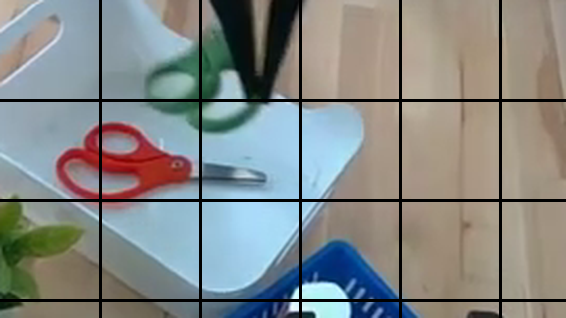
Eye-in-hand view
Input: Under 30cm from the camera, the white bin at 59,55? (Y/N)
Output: N
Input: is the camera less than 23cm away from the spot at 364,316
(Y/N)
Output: N
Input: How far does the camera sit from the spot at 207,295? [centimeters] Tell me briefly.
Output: Looks like 31.2cm.
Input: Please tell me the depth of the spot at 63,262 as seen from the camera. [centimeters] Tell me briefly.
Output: Close to 39.4cm.
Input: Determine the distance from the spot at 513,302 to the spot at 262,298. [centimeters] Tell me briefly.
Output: Looks like 17.6cm.
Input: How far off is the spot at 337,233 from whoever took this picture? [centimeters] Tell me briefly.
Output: It's roughly 42.5cm from the lens.
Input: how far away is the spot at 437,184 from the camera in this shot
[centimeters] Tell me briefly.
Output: About 45.5cm.
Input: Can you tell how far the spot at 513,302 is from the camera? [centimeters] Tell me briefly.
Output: Roughly 41.1cm.
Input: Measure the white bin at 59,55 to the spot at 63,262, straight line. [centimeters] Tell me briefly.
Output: Roughly 12.3cm.
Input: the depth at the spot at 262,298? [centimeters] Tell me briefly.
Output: It's roughly 33.1cm from the lens.
